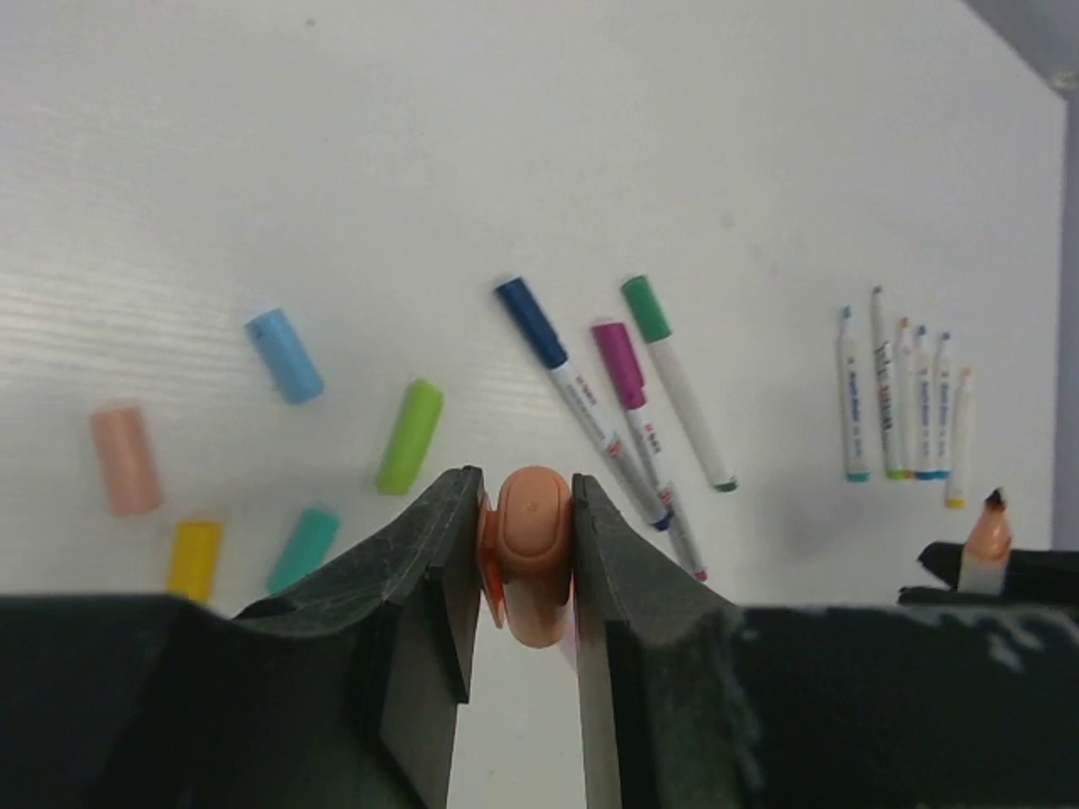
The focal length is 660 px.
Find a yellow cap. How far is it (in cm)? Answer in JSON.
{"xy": [196, 540], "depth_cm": 19.7}
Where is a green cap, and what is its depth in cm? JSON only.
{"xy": [422, 408], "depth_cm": 23.9}
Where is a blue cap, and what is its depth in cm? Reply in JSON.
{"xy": [515, 294], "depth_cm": 26.1}
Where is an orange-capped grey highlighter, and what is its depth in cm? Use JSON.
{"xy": [523, 546], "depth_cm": 11.9}
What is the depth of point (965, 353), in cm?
52.3
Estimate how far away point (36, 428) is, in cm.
18.0
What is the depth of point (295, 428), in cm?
22.1
